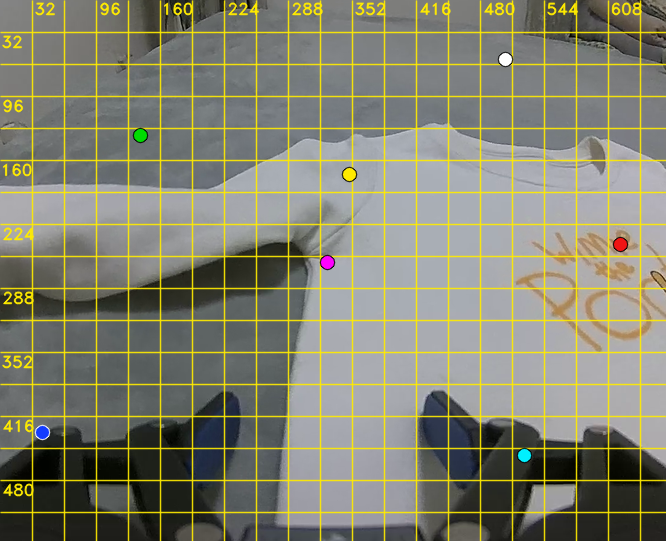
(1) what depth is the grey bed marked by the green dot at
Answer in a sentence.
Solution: In this image, the depth of the grey bed marked by the green dot is roughly 15.3 in.
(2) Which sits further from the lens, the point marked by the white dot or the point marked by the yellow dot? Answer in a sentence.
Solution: Between the point marked by the yellow dot and the point marked by the white dot, the object deeper in the scene is the point marked by the white dot.
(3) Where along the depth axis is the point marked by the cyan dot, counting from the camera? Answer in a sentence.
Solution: The range from the camera to the point marked by the cyan dot is 3.3 in.
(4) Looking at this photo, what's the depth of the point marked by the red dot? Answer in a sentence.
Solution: By my estimate, the point marked by the red dot is 9.6 in from the camera.
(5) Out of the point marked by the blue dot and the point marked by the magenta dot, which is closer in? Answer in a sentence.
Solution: When the point marked by the blue dot and the point marked by the magenta dot are compared by distance to the camera, the closer is the point marked by the blue dot.
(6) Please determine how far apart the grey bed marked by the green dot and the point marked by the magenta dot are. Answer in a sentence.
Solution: distance from the grey bed marked by the green dot to the point marked by the magenta dot is roughly 10.7 in
